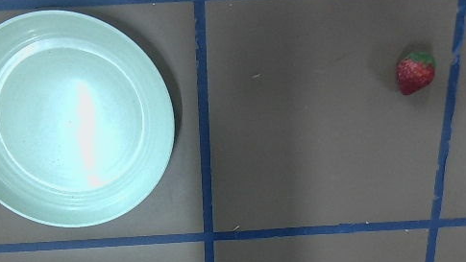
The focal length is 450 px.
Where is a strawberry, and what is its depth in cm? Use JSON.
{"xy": [416, 68], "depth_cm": 39.5}
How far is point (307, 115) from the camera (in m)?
0.433
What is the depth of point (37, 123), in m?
0.420
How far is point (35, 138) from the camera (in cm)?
42.4
